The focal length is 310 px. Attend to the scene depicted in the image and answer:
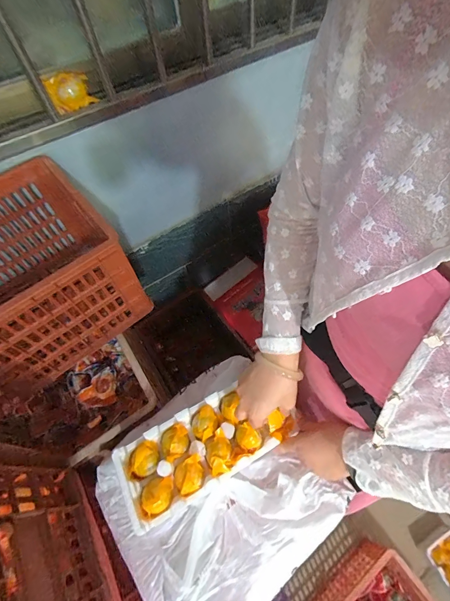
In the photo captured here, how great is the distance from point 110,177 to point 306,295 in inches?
22.92

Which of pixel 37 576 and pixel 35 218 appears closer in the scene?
pixel 37 576

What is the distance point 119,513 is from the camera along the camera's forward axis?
20.73 inches

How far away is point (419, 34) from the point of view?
171 millimetres

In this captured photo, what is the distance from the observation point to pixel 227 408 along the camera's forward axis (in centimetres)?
53.4

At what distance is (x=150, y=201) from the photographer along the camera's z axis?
2.867ft

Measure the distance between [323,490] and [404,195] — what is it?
47.4 centimetres

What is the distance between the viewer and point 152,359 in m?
1.31

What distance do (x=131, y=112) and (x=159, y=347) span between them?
897 mm

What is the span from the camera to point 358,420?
417 mm

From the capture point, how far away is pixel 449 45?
0.16 m

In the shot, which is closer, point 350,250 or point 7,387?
point 350,250

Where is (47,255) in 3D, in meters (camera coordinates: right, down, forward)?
(-0.436, -0.114, 0.780)

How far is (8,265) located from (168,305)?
1.996 ft

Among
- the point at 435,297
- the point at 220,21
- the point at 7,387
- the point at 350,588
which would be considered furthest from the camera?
the point at 350,588

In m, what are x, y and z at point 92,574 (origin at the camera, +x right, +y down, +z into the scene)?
(-0.196, 0.406, 0.498)

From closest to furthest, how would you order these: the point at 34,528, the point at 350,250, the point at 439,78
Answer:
the point at 439,78 → the point at 350,250 → the point at 34,528

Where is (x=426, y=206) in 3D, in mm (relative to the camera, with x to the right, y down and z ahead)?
(133, -62, 198)

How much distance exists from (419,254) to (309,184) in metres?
0.16

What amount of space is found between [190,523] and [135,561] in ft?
0.31

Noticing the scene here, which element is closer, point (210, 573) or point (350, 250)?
point (350, 250)

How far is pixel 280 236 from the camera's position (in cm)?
40.4

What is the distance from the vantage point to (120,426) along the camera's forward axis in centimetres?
60.4
